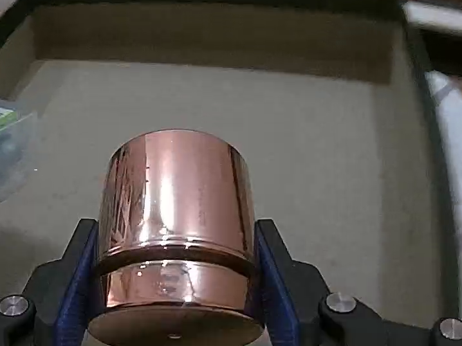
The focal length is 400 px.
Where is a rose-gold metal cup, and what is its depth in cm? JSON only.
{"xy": [175, 237], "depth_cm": 8.0}
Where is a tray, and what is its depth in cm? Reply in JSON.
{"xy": [432, 141], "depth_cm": 14.2}
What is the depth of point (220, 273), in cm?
7.9
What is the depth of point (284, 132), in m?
0.211
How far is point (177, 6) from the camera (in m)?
0.255
